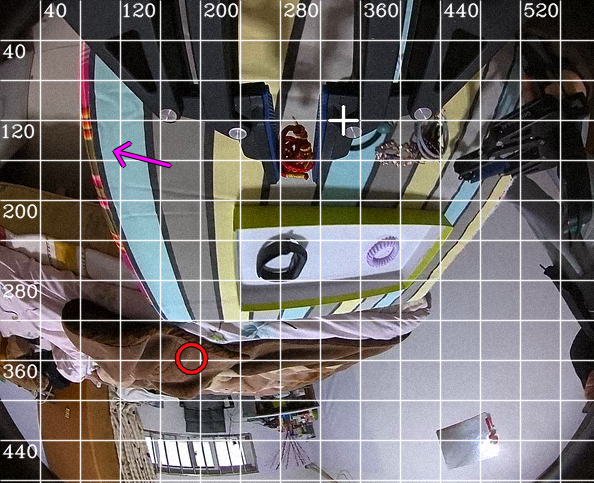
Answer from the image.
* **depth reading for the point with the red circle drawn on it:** 520 millimeters.
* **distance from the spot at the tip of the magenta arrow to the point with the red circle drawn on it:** 588 millimeters.
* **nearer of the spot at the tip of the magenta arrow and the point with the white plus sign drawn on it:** The point with the white plus sign drawn on it.
